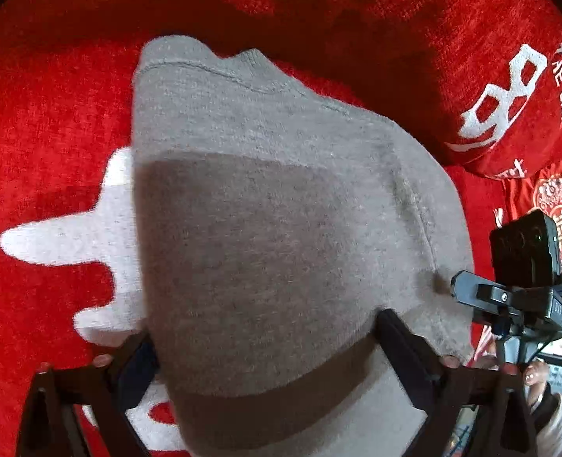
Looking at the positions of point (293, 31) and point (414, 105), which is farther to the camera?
point (414, 105)

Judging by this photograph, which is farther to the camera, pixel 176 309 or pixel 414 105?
pixel 414 105

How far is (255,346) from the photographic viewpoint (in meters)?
0.086

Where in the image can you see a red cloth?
(39,160)

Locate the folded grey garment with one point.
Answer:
[274,227]

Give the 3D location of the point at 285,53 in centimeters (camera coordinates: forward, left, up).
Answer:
(11.0, -0.3, 9.9)

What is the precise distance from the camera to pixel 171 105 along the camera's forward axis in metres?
0.087

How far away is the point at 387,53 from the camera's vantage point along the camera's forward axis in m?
0.105

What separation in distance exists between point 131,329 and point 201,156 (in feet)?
0.264

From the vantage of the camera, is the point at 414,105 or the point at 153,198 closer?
the point at 153,198

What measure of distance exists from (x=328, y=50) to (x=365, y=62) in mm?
27

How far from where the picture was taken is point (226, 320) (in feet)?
0.276

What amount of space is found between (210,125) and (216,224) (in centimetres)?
4.4

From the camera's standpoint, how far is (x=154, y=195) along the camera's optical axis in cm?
8.5

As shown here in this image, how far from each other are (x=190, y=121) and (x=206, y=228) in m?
0.047

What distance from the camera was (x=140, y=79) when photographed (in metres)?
0.081

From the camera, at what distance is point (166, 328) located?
7.8cm

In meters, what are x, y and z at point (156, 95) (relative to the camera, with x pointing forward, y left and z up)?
(0.085, 0.055, 0.060)

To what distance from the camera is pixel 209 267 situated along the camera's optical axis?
0.086m

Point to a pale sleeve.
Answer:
(556, 435)
